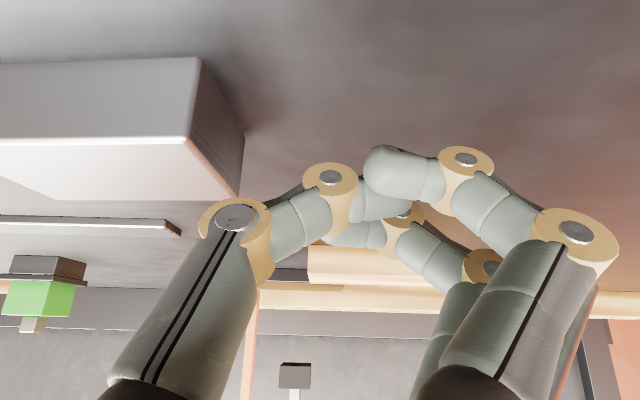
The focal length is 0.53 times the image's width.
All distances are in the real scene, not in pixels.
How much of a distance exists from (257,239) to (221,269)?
11mm

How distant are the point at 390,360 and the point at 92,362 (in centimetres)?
71.2

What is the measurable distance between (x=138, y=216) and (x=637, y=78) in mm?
297

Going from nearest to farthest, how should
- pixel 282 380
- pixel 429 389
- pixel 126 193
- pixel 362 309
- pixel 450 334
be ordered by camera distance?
pixel 429 389
pixel 450 334
pixel 126 193
pixel 282 380
pixel 362 309

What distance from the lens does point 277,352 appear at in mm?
836

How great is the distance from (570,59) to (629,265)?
43.5 cm

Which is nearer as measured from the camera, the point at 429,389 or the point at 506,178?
the point at 429,389

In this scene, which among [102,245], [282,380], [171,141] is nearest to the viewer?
[171,141]

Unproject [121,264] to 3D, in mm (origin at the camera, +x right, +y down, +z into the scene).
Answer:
(-292, 95, 511)

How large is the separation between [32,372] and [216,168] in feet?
3.424

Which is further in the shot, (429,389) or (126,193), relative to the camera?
(126,193)

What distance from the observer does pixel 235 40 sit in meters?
0.100

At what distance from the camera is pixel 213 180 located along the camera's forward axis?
121mm

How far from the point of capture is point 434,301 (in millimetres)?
640

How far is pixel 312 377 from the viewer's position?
32.17 inches

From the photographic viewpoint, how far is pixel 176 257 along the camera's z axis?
442mm

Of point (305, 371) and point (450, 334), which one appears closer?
point (450, 334)

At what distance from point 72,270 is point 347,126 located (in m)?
0.505

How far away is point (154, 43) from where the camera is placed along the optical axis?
0.335ft

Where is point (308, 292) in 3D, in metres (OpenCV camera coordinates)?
(-0.021, 0.172, 0.646)

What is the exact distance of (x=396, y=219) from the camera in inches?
3.87

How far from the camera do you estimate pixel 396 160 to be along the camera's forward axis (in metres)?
0.088

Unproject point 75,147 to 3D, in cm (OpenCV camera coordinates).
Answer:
(-7.1, -1.5, 10.1)
